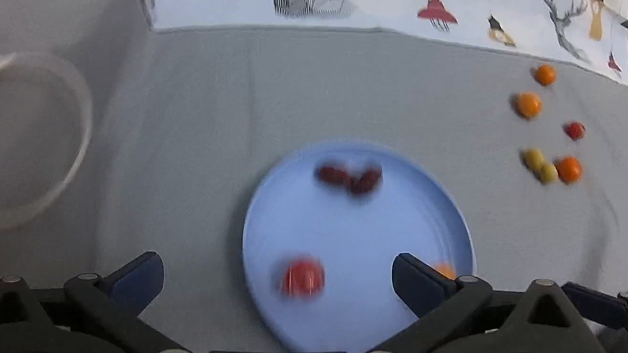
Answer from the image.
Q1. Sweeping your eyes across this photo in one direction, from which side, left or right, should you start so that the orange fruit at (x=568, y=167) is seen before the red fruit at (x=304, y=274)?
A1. right

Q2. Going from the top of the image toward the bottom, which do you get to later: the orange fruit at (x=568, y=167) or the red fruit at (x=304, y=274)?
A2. the red fruit

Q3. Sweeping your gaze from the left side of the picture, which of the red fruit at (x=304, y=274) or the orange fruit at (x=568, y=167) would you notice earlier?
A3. the red fruit

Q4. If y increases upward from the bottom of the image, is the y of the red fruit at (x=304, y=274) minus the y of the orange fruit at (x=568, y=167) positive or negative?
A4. negative

